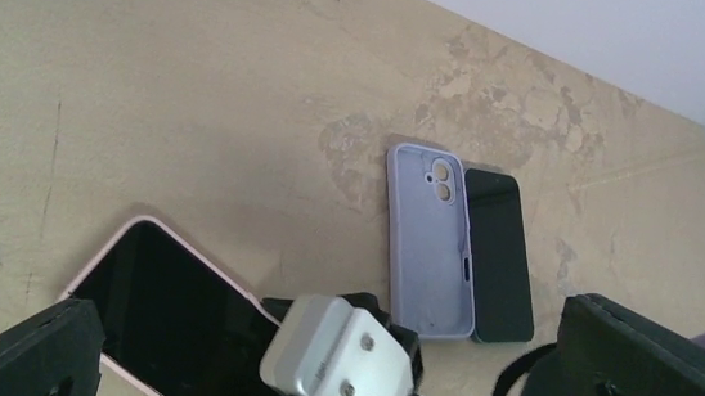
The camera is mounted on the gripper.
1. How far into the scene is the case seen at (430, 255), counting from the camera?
401 mm
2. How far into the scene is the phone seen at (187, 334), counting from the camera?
285 mm
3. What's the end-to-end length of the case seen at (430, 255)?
154 mm
